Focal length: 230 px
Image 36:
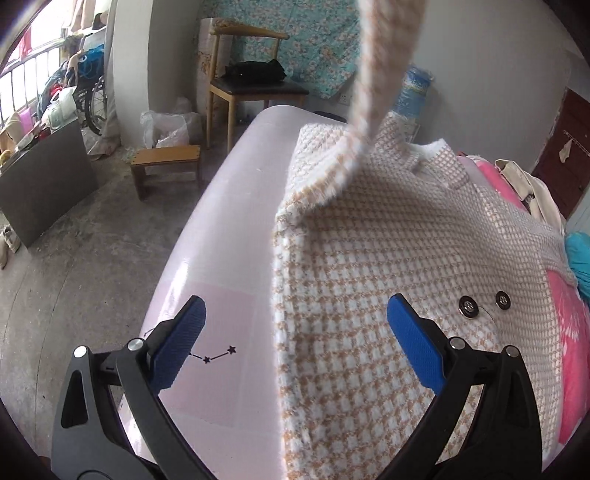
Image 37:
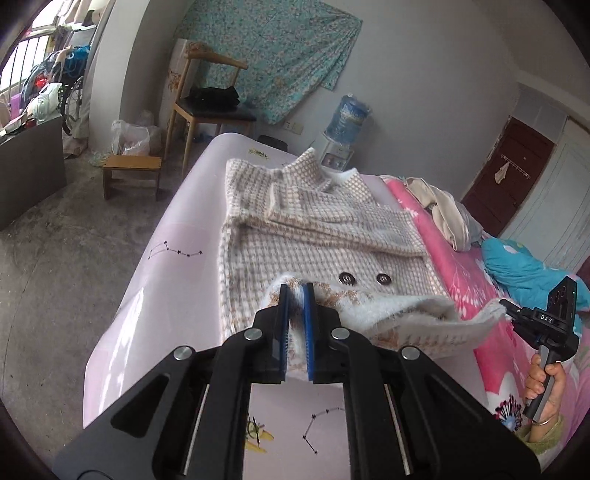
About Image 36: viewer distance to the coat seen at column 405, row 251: 0.192 m
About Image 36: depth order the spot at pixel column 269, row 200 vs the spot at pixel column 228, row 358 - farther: the spot at pixel column 269, row 200
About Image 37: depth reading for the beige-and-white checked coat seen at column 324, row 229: 0.357 m
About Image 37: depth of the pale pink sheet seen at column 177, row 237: 0.274 m
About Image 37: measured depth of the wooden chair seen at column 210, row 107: 0.978 m
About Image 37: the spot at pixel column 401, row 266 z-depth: 0.399 m
